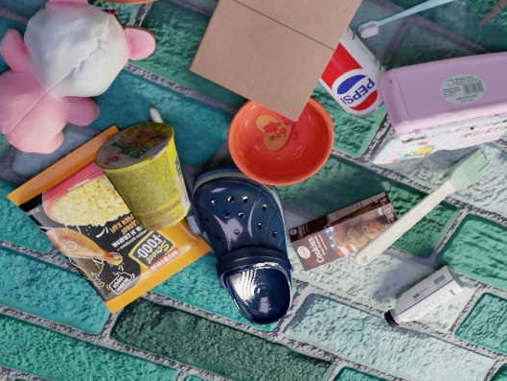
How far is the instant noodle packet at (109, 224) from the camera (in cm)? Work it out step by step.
Edges: (60, 159), (158, 285)
Real span ≈ 20.5 cm
Span in the image = √((158 - 60)² + (285 - 159)²) = 160 px
Focal length ≈ 880 px
Distance = focal length · real span / span in the image = 880 · 20.5 / 160 = 112.8 cm
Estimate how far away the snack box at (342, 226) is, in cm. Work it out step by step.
Edges: (295, 251), (395, 211)
Real span ≈ 14.3 cm
Span in the image = √((395 - 295)² + (251 - 211)²) = 108 px
Distance = focal length · real span / span in the image = 880 · 14.3 / 108 = 116.5 cm
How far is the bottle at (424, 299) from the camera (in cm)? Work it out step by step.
Edges: (386, 321), (457, 276)
Real span ≈ 11.7 cm
Span in the image = √((457 - 386)² + (321 - 276)²) = 84 px
Distance = focal length · real span / span in the image = 880 · 11.7 / 84 = 122.6 cm
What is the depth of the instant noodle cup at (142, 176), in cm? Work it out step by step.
Edges: (120, 131), (183, 219)
Real span ≈ 13.1 cm
Span in the image = √((183 - 120)² + (219 - 131)²) = 108 px
Distance = focal length · real span / span in the image = 880 · 13.1 / 108 = 106.7 cm
